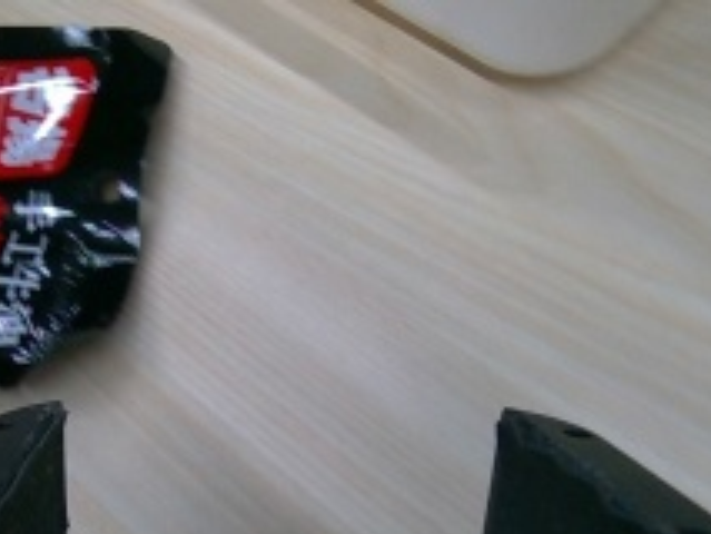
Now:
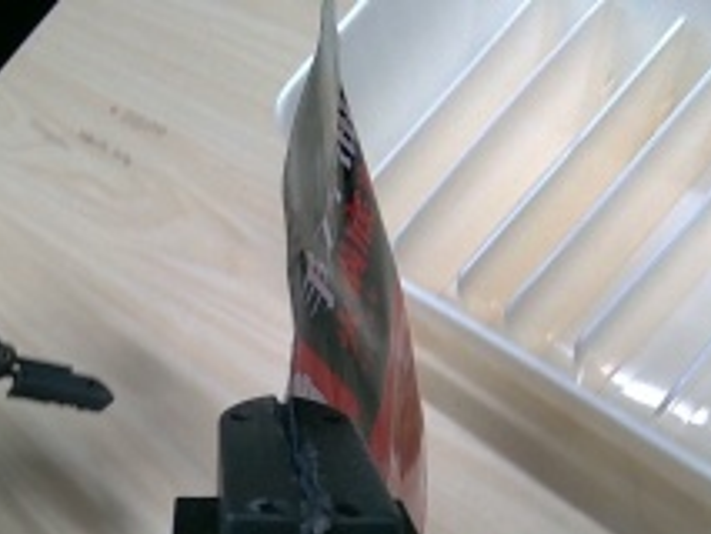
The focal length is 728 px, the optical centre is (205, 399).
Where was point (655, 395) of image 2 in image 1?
out of view
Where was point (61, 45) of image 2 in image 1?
out of view
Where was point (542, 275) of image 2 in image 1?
out of view
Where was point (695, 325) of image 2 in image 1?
out of view
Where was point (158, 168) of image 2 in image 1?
out of view
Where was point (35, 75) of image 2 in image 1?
out of view
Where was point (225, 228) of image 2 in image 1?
out of view
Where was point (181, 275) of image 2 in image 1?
out of view
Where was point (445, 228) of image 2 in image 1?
out of view
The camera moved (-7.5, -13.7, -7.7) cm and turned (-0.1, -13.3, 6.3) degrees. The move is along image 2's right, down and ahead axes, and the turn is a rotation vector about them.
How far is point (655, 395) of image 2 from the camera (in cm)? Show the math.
Match in image 1: out of view, so can't triangulate
Depth ≈ 27.0 cm
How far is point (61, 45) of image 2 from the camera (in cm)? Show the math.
Match in image 1: out of view, so can't triangulate
Depth ≈ 48.6 cm
